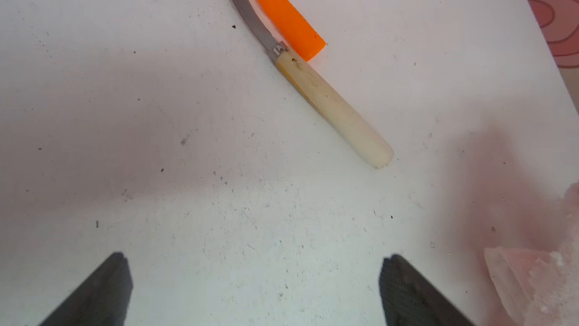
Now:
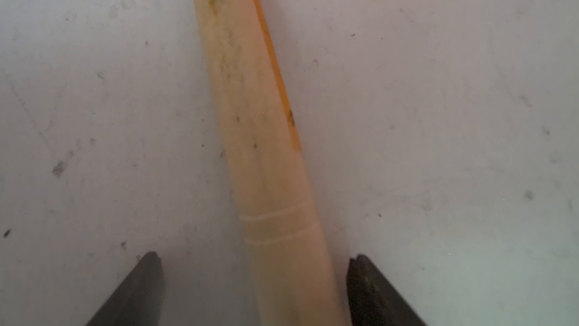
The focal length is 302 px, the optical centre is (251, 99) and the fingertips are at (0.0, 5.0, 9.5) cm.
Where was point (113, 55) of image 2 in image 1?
[203, 93]
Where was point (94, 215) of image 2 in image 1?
[200, 161]
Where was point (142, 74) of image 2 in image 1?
[216, 102]
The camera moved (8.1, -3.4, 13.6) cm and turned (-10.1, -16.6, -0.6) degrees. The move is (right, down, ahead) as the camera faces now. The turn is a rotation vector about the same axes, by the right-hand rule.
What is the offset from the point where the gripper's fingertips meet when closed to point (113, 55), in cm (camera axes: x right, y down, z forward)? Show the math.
Match in image 1: (203, 93)
Lens distortion: small
With the camera's turn undone = (203, 93) rotated by (10.1, 16.6, 0.6) degrees = (292, 39)
Parallax in x = 292 - 113 = 179 px
Pixels from centre = 292 - 251 = 41 px
Depth = (focal length * move right - pixels from centre * move ahead) / parallax = (302 * 8.1 - 41 * 13.6) / 179 = (2446.2 - 557.6) / 179 = 1888.6 / 179 = 10.6 cm
Right of the camera = (x - centre x) * depth / focal length = (113 - 251) * 10.6 / 302 = -4.8 cm
Down from the camera = (y - centre y) * depth / focal length = (55 - 99) * 10.6 / 302 = -1.5 cm
Offset = (right, down, depth) - fingertips = (-4.8, -1.5, 10.6) - (0.0, 5.0, 9.5) = (-4.8, -6.5, 1.1) cm
If I closed now, would that point be between the fingertips? no
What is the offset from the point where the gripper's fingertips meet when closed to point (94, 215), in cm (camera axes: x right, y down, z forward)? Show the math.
Match in image 1: (200, 161)
Lens distortion: small
With the camera's turn undone = (200, 161) rotated by (10.1, 16.6, 0.6) degrees = (288, 106)
Parallax in x = 288 - 94 = 194 px
Pixels from centre = 288 - 251 = 37 px
Depth = (focal length * move right - pixels from centre * move ahead) / parallax = (302 * 8.1 - 37 * 13.6) / 194 = (2446.2 - 503.2) / 194 = 1943 / 194 = 10.0 cm
Right of the camera ≈ -5.2 cm
Down from the camera ≈ 3.6 cm
Offset = (right, down, depth) - fingertips = (-5.2, 3.6, 10.0) - (0.0, 5.0, 9.5) = (-5.2, -1.4, 0.5) cm
If I closed now, would that point be between the fingertips? no
